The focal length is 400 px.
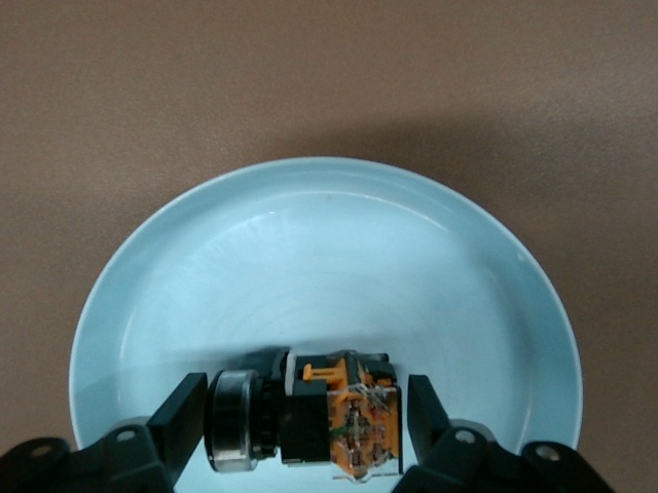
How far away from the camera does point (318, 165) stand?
130 mm

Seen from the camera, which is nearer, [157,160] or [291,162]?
[291,162]

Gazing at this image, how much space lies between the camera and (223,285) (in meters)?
0.150

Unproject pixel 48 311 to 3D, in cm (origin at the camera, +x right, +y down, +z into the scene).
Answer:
(-11.5, 2.5, 16.0)

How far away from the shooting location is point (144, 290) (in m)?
0.147

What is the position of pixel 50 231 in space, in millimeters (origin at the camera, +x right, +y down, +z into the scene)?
(-109, -8, 154)

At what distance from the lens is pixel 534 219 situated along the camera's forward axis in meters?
0.150

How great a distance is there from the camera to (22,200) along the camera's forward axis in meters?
0.152

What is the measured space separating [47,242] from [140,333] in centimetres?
5.1

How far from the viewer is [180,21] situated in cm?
13.9

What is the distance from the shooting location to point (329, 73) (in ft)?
0.464

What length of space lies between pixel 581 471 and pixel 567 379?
0.052 metres

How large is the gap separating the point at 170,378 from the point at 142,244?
57mm

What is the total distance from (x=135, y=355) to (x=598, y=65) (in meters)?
0.202

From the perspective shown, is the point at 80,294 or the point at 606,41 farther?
the point at 80,294

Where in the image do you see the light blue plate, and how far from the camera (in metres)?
(329, 257), 0.146 metres

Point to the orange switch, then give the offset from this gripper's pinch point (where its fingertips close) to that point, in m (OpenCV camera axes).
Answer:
(355, 421), offset (0.018, -0.004, -0.030)

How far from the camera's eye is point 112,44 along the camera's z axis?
0.463ft
